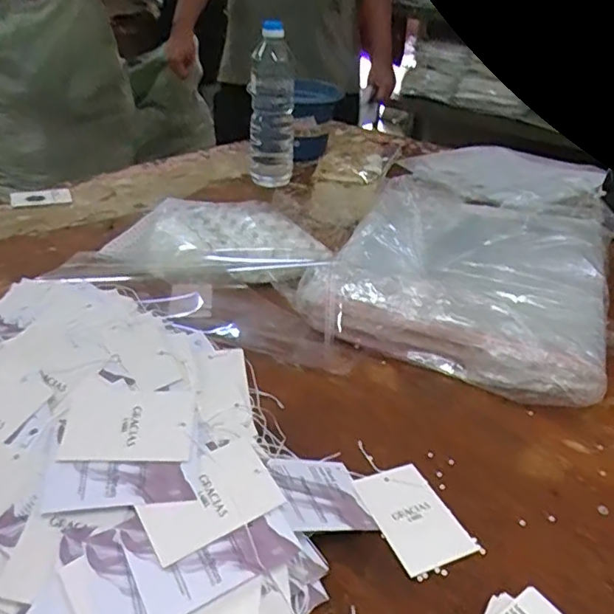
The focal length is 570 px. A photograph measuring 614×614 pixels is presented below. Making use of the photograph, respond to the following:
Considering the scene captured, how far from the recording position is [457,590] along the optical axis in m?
0.390

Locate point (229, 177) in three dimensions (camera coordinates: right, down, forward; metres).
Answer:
(-0.144, -0.242, 1.061)

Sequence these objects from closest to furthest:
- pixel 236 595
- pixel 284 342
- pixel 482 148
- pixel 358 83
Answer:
pixel 236 595, pixel 284 342, pixel 482 148, pixel 358 83

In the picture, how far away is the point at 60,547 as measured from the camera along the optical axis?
0.358 metres

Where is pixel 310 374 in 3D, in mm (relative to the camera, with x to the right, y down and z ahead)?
(3, 70, 591)

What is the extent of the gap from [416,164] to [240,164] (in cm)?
37.3

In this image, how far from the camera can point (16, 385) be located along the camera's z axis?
0.444m

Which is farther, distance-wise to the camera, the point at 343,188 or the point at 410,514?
the point at 343,188

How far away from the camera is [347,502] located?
441 mm

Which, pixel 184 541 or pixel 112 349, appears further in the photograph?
pixel 112 349

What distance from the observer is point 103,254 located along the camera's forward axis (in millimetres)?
773

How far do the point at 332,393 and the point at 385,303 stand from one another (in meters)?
0.110

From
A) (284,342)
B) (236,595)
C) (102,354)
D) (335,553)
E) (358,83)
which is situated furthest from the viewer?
(358,83)

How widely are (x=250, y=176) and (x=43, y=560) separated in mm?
832

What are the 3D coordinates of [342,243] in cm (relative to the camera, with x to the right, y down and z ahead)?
(4.8, -8.7, 78.3)

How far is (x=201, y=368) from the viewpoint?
492 mm

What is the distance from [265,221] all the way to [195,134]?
2.111 meters

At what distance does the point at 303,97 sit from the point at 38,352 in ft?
2.334

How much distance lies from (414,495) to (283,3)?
1.377m

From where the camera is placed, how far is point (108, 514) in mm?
371

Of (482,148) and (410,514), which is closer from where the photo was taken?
(410,514)

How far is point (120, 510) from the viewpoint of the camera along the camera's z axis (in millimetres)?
373

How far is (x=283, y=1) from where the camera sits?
4.780 feet
